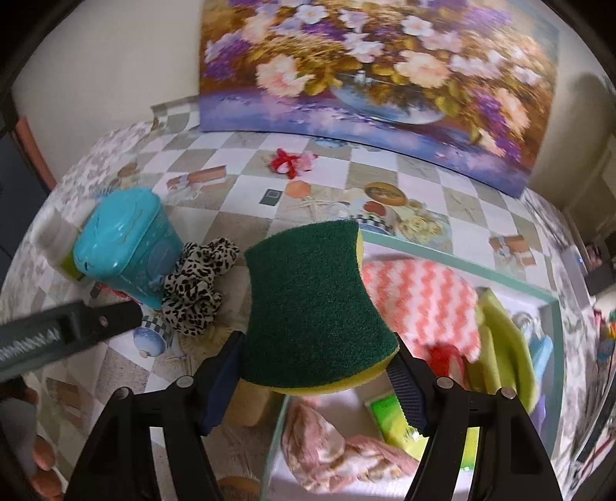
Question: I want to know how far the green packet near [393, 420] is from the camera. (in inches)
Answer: 5.1 in.

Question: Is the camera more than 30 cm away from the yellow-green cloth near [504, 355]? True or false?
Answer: False.

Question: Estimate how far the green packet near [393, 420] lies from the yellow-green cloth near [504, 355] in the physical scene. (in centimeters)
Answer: 11.6 cm.

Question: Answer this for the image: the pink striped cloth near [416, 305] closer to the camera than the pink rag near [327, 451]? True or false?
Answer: False.

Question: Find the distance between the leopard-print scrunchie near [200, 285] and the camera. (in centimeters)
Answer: 16.5 cm.

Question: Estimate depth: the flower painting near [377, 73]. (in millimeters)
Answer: 233 mm.

